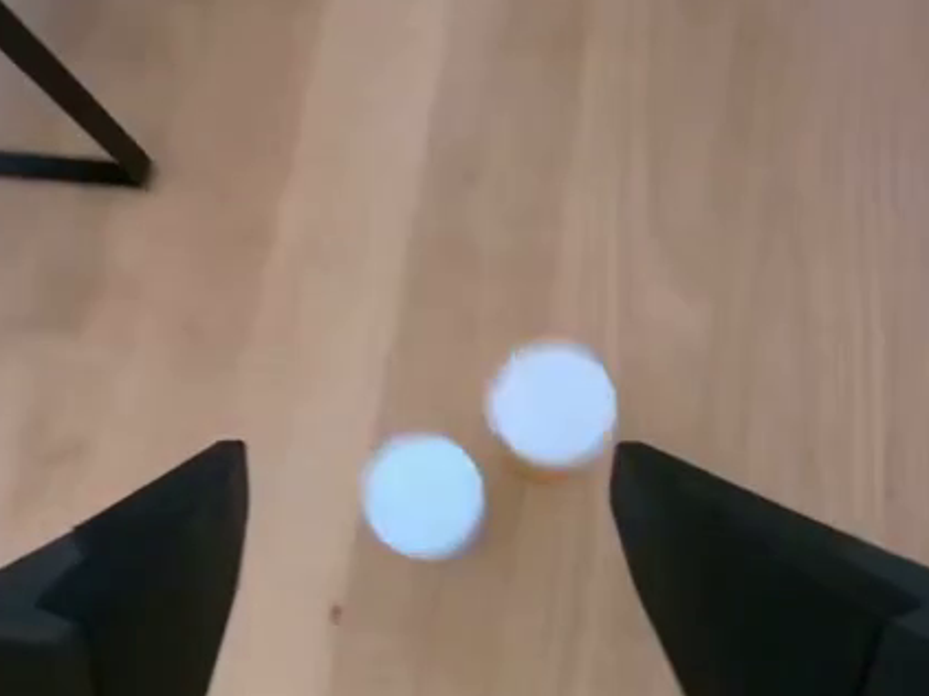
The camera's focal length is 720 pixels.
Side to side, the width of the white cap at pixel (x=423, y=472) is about 25 millimetres.
